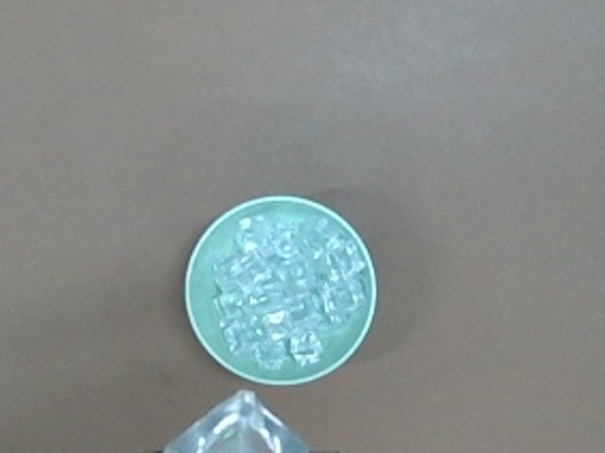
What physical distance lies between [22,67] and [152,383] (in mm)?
264

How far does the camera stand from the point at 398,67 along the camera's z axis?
2.032 ft

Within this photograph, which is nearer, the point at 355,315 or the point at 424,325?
the point at 355,315

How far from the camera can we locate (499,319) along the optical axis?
2.090ft

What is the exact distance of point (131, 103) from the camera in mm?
625

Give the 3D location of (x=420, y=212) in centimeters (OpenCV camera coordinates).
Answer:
(8.9, -1.1, 63.0)

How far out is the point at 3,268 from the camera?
25.18 inches

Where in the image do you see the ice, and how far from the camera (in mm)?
(285, 289), 603 mm

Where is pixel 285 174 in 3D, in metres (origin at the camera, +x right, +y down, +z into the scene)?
(-0.013, -0.040, 0.629)

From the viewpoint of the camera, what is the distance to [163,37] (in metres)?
0.620

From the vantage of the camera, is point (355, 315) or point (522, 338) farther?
point (522, 338)

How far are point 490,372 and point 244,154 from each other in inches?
9.91

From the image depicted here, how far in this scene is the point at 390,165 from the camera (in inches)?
24.67

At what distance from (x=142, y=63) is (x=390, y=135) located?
19.6 cm

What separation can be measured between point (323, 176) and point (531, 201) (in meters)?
0.158

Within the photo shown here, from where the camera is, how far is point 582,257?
0.632 m

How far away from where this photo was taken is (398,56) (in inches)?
24.35
